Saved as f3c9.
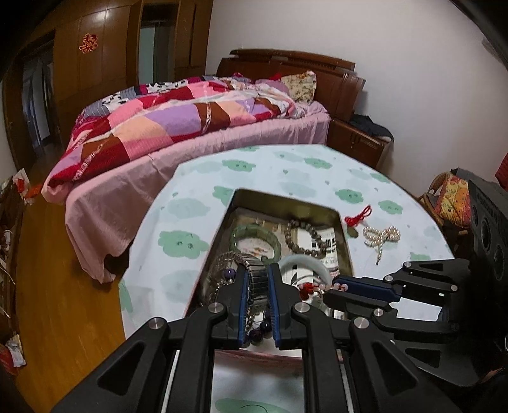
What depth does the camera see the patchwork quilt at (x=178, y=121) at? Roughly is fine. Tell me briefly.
Roughly 745 mm.
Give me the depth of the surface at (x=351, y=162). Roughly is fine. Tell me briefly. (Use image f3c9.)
472 mm, roughly.
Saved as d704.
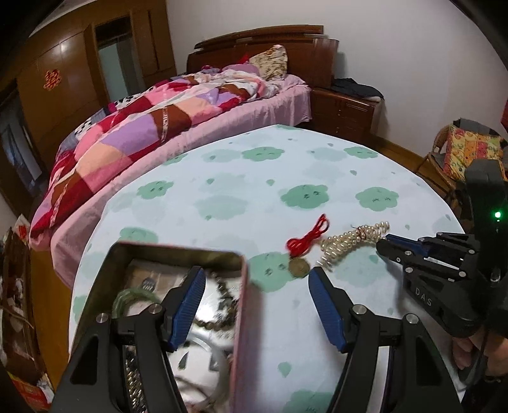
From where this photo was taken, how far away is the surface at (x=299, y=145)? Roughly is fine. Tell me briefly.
Roughly 332 mm.
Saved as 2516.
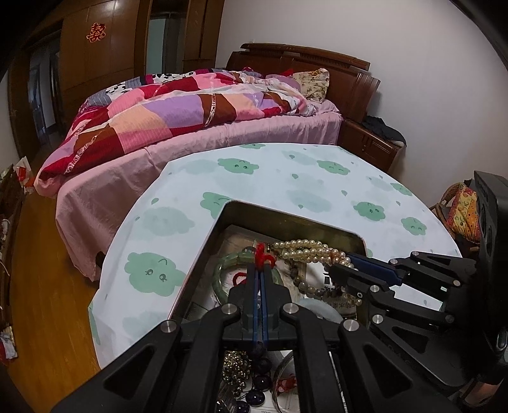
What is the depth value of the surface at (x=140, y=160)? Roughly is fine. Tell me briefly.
Its depth is about 592 mm.
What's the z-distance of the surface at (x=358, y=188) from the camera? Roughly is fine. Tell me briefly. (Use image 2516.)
Close to 325 mm.
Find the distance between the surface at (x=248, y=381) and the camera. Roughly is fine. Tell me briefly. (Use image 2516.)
Roughly 109 mm from the viewpoint.
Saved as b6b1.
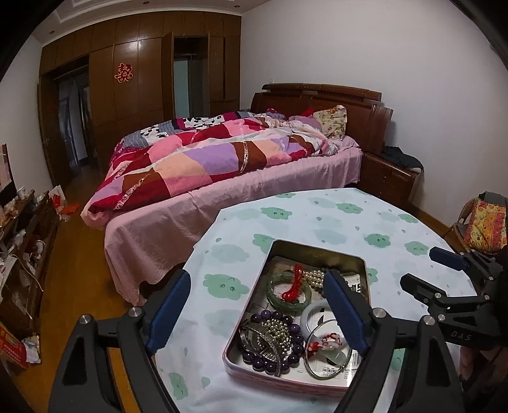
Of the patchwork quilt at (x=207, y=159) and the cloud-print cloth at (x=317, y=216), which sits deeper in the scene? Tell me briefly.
The patchwork quilt is further.
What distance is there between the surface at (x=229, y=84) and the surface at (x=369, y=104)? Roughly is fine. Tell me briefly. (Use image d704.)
Roughly 991 mm.
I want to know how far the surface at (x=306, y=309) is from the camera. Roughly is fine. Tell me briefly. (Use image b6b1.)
Depth: 226 mm.
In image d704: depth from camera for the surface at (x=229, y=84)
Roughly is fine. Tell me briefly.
1063 mm from the camera.
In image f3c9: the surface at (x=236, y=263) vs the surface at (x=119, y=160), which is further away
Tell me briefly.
The more distant is the surface at (x=119, y=160).
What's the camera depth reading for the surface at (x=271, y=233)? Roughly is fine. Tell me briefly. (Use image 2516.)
Roughly 212 mm.
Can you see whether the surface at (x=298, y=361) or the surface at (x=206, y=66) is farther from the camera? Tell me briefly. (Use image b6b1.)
The surface at (x=206, y=66) is further away.
